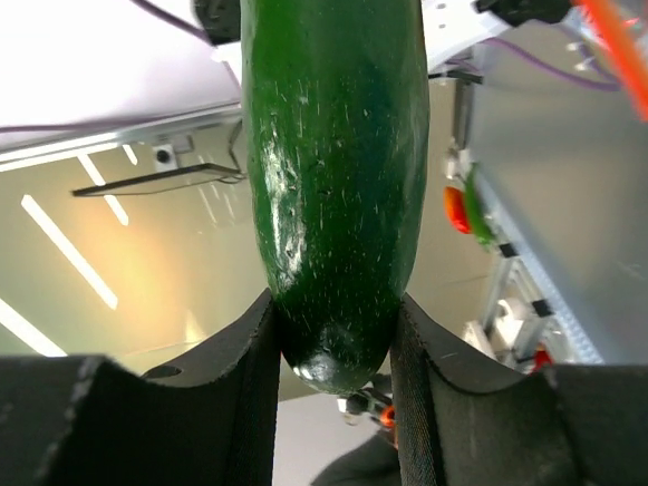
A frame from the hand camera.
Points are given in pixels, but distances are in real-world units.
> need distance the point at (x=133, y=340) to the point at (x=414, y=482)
roughly 126.2 cm
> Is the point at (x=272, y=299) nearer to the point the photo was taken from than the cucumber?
No.
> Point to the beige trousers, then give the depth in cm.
I don't see any beige trousers in this image.
